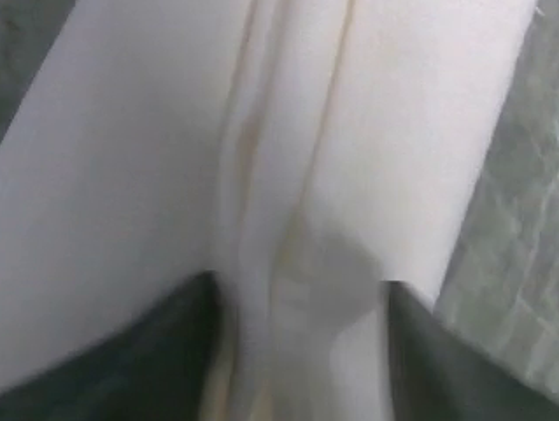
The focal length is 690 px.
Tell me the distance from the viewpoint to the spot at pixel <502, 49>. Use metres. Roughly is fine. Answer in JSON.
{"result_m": 0.16}
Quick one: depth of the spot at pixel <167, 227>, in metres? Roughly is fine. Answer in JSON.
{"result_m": 0.15}
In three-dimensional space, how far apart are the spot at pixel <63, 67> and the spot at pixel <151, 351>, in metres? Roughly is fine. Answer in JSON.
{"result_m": 0.06}
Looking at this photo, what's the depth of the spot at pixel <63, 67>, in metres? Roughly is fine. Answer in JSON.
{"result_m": 0.14}
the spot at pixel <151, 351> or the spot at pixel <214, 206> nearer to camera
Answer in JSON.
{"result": "spot at pixel <151, 351>"}
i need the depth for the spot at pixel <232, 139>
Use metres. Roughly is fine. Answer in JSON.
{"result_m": 0.15}
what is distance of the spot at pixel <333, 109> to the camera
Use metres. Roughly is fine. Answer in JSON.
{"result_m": 0.15}
